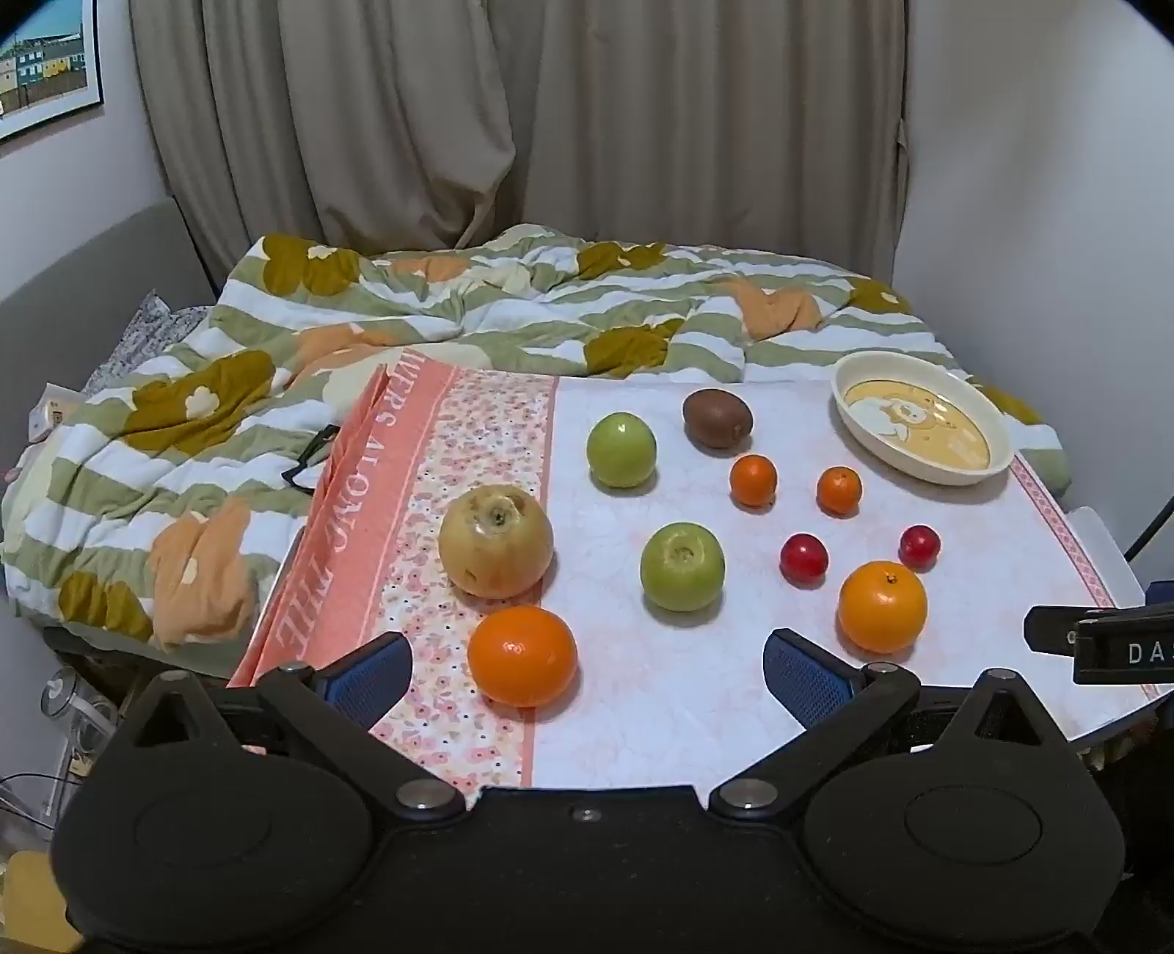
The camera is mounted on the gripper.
closer to camera: the plate or the orange at 523,657? orange
closer to camera: the green apple at 682,561 or the striped quilt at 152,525? green apple
Give me the width of the green apple at 682,561, please. [metres] 0.049
I need the width of the orange at 523,657. [metres] 0.058
